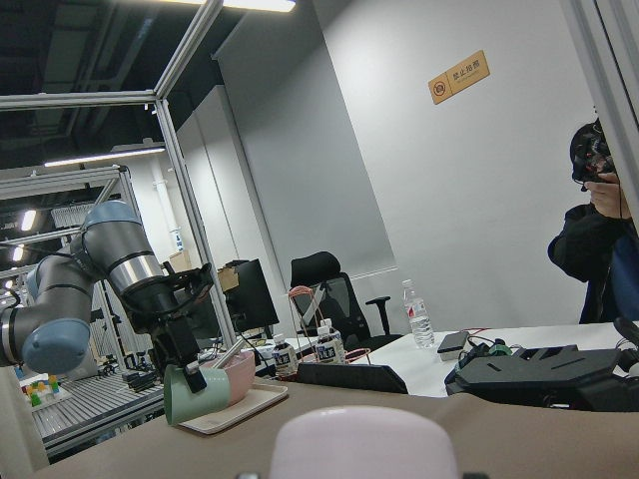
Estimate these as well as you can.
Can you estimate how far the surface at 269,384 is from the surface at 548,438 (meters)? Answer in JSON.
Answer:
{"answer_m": 0.81}
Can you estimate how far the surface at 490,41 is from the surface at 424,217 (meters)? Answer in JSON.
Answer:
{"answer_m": 1.14}
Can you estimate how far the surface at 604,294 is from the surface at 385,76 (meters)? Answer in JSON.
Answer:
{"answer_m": 2.26}
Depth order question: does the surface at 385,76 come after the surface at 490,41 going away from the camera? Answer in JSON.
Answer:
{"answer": true}
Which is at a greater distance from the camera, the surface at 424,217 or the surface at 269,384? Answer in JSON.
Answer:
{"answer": "surface at 424,217"}
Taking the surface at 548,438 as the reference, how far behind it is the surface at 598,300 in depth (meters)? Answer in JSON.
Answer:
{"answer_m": 0.80}
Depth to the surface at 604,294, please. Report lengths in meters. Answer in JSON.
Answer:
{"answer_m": 1.32}
